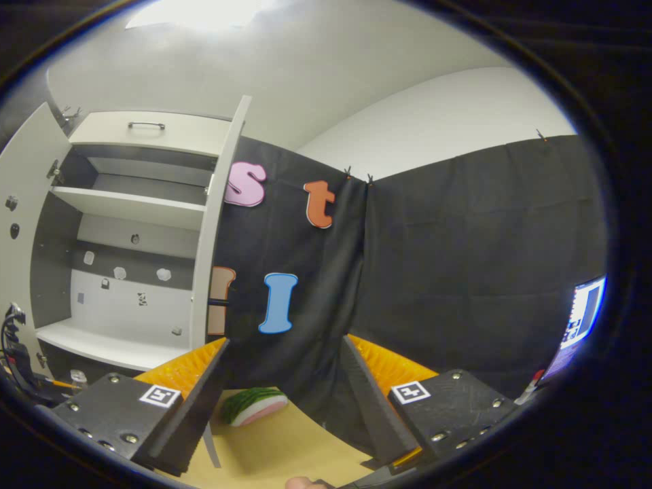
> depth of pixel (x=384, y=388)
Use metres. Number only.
0.081
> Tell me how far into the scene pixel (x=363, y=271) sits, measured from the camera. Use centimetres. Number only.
108.7
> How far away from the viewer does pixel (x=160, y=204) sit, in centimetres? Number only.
35.3
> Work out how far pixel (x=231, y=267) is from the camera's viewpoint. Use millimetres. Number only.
766
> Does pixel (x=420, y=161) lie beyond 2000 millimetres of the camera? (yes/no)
No
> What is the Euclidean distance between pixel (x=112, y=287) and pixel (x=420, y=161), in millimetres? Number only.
1589
